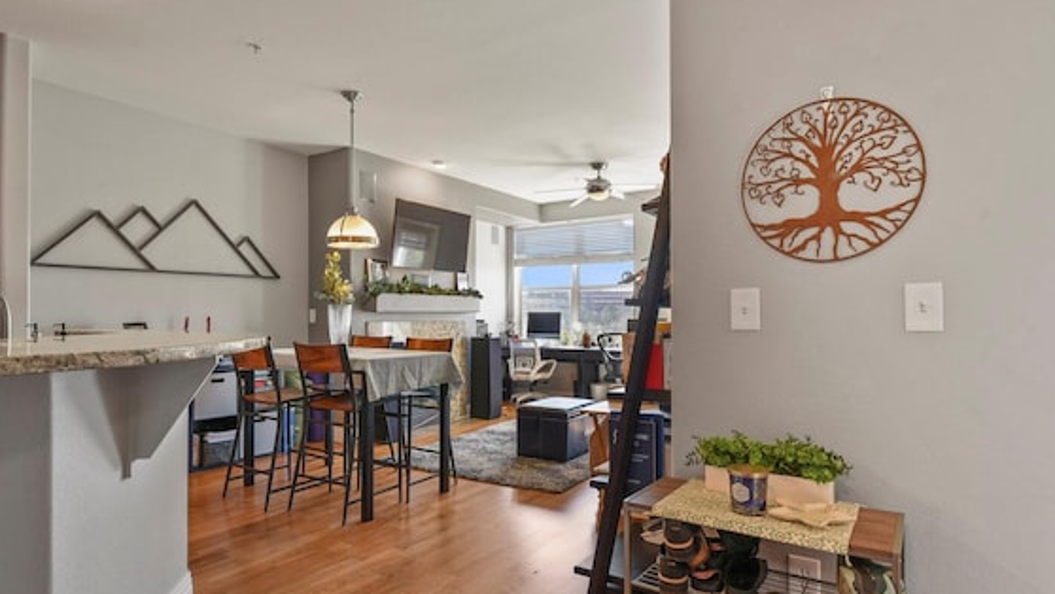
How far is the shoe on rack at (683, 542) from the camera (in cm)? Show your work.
Edges: (683, 522), (683, 562)
Physical size ≈ 10.8 cm
Apparent size = 562 - 522 = 40 px
Focal length ≈ 610 px
Depth = focal length · physical size / apparent size = 610 · 10.8 / 40 = 164.7 cm
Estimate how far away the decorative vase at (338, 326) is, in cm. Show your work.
Edges: (339, 303), (339, 343)
Physical size ≈ 32.8 cm
Apparent size = 343 - 303 = 40 px
Depth = focal length · physical size / apparent size = 610 · 32.8 / 40 = 500.2 cm
